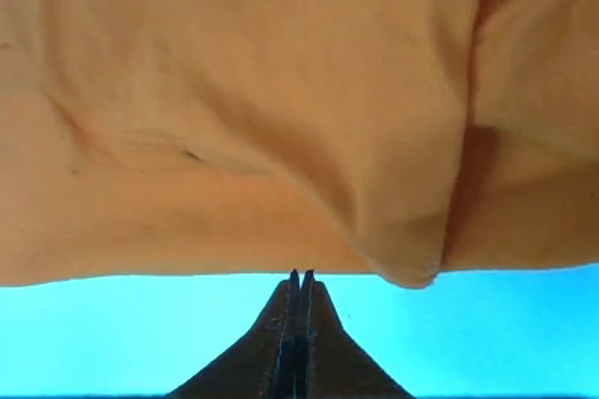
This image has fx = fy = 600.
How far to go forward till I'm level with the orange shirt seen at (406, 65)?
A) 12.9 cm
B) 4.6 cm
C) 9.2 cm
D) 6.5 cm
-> B
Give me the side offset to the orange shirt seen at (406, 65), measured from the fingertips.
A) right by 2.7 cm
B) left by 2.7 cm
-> A
